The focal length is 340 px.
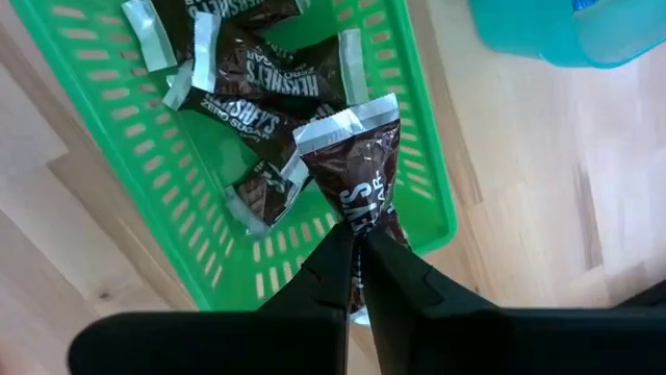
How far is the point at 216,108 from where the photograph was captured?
14.9cm

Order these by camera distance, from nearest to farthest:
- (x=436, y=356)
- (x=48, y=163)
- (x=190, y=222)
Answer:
(x=436, y=356)
(x=190, y=222)
(x=48, y=163)

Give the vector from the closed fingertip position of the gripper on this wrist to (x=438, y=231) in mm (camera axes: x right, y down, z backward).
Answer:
(36, 2, -41)

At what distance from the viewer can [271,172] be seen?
0.17 m

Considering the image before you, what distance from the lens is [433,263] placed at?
0.22 metres

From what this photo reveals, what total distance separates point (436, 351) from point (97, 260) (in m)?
0.19

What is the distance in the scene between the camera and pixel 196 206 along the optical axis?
149 millimetres

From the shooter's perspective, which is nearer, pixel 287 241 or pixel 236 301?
pixel 236 301

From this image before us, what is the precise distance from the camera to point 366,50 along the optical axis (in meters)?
0.15

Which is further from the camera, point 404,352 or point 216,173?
point 216,173

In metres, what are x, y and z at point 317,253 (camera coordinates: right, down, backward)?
(-0.004, 0.017, -0.083)

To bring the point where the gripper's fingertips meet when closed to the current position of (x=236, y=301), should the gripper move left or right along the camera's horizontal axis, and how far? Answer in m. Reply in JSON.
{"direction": "left", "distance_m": 0.052}

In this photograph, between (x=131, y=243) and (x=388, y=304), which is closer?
(x=388, y=304)

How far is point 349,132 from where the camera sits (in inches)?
3.73

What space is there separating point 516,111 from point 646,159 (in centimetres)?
11.2

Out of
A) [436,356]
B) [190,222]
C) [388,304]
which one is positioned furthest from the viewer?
[190,222]

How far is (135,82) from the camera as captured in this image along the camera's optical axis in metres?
0.14

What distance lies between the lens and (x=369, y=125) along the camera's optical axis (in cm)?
9.6

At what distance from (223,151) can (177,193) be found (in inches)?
1.58

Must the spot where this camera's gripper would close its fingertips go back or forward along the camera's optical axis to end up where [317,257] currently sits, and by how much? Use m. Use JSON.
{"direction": "back", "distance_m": 0.028}

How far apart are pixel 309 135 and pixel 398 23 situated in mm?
60

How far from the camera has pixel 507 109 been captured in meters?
0.20

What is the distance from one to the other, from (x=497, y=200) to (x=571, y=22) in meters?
0.12

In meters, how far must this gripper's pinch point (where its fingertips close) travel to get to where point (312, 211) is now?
0.08

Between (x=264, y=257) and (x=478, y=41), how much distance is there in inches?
6.41

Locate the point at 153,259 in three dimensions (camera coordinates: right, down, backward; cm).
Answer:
(-9.8, 4.1, -18.6)

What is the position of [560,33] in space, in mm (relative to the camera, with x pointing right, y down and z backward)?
(88, -58, -129)
